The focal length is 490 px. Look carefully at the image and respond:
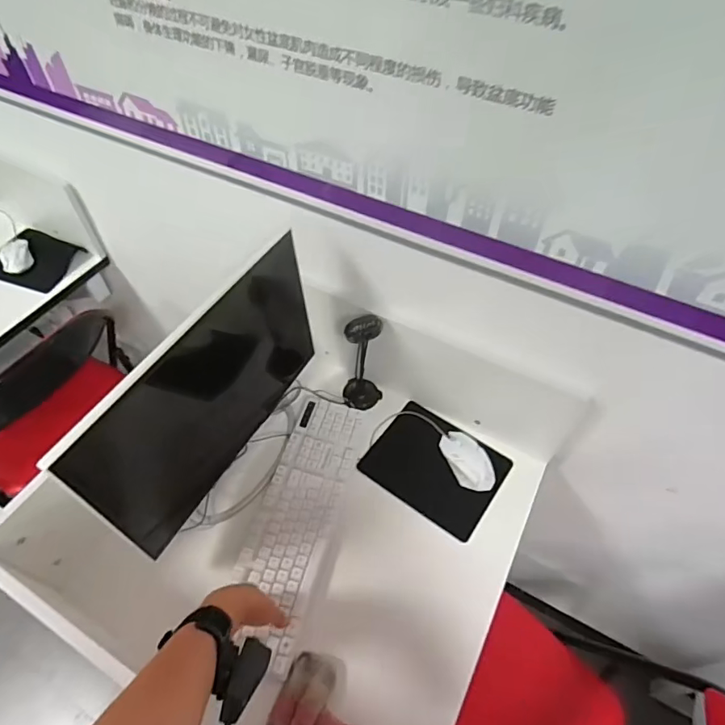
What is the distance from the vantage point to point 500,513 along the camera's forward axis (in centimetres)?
83.2

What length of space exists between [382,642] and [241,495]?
32.0 cm

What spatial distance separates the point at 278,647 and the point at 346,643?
0.101 metres

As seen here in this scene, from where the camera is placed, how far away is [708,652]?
1.055 metres

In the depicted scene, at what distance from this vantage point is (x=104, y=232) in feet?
3.535

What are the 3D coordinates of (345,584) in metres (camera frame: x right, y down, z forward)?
(-0.027, 0.340, 0.755)

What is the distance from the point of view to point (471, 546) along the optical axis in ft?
2.626

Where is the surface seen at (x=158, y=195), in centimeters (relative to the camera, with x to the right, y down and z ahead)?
(-38.9, -31.8, 94.0)

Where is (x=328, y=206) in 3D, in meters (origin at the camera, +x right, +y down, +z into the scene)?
(-0.052, -0.240, 0.758)

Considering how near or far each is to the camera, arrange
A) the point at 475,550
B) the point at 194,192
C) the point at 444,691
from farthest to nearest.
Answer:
the point at 194,192 → the point at 475,550 → the point at 444,691

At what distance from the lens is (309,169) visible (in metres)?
0.664

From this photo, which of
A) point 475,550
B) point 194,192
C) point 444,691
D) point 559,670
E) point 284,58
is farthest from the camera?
point 559,670

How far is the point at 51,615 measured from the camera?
1.764ft

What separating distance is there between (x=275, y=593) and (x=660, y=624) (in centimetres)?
97.6

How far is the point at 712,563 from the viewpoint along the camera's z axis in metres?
1.092

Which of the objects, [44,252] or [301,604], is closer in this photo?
[301,604]

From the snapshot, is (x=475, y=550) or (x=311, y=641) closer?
(x=311, y=641)

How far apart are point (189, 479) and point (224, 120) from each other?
608 mm

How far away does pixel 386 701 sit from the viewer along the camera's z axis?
672mm

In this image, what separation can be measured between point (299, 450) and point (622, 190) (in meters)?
0.612

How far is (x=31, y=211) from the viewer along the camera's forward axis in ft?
3.779

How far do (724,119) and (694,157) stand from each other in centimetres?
3.6
